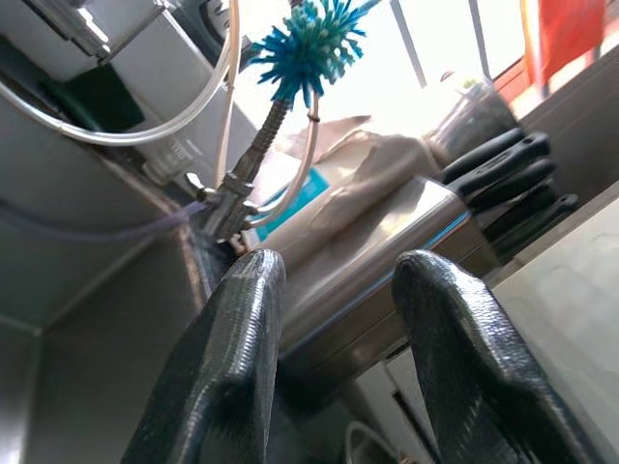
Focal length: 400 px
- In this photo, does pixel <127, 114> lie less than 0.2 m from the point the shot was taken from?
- No
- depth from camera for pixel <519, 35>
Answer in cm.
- Somewhere near 65.1 cm.
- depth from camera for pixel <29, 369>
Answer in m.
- Roughly 0.417 m from the viewpoint.
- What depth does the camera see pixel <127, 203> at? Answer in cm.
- Pixel <127, 203> sits about 41.1 cm away.
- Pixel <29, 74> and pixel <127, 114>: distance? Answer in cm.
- They're about 8.6 cm apart.
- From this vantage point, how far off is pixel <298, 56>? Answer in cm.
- Looks like 25.9 cm.
